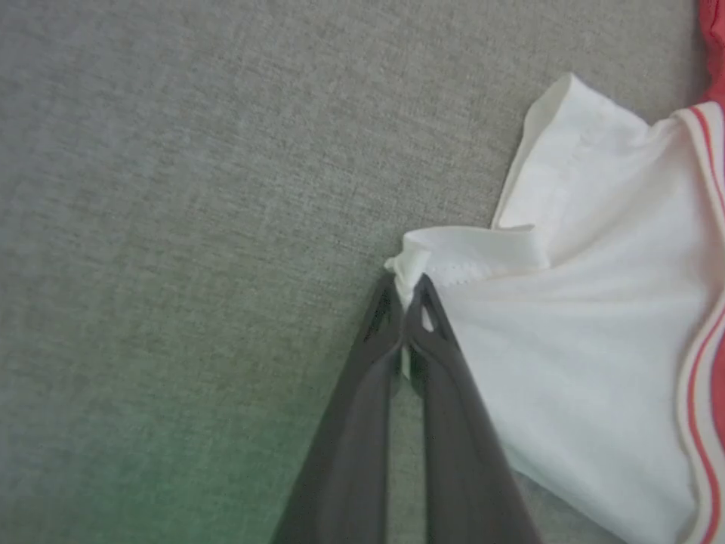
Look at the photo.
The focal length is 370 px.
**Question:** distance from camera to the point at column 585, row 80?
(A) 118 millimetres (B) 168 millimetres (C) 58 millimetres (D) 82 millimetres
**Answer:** A

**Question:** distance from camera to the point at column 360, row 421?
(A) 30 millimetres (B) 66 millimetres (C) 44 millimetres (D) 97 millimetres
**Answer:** B

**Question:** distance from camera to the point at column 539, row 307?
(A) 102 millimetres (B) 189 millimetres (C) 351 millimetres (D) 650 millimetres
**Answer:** A

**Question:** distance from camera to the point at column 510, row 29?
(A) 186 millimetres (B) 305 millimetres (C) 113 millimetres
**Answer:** C

